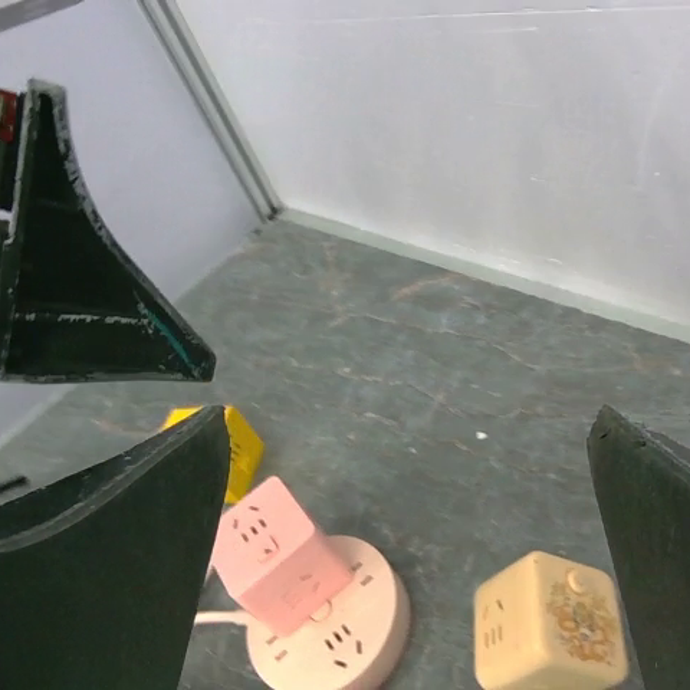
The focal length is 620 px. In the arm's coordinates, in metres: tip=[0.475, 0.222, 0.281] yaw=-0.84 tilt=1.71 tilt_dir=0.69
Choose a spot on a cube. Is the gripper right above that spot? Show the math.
Cube: pixel (276, 554)
Where the gripper would land: below the image
Gap right in the image ≈ -0.130 m
Gap up in the image ≈ 0.081 m
Image right, in the arm's axes = (cos(yaw), sin(yaw)) = (cos(-0.84), sin(-0.84)) = (0.667, -0.745)
Image up, in the arm's axes = (-sin(yaw), cos(yaw)) = (0.745, 0.667)
Move = gap right × image right + gap up × image up = -0.130 × (0.667, -0.745) + 0.081 × (0.745, 0.667) = (-0.026, 0.151) m
Goal = tip + move = (0.475, 0.222) + (-0.026, 0.151) = (0.449, 0.373) m
Length of the move = √((-0.026)² + 0.151²) = 0.153 m
Lined up (within 0.02 m)? 0.153 ≥ 0.02, so no
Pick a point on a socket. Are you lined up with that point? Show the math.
Socket: pixel (355, 633)
Where the gripper would land: below the image
Gap right in the image ≈ -0.102 m
Gap up in the image ≈ 0.057 m
Image right, in the arm's axes = (cos(yaw), sin(yaw)) = (cos(-0.84), sin(-0.84)) = (0.667, -0.745)
Image up, in the arm's axes = (-sin(yaw), cos(yaw)) = (0.745, 0.667)
Move = gap right × image right + gap up × image up = -0.102 × (0.667, -0.745) + 0.057 × (0.745, 0.667) = (-0.026, 0.114) m
Goal = tip + move = (0.475, 0.222) + (-0.026, 0.114) = (0.449, 0.336) m
Length of the move = √((-0.026)² + 0.114²) = 0.117 m
Lined up (within 0.02 m)? 0.117 ≥ 0.02, so no
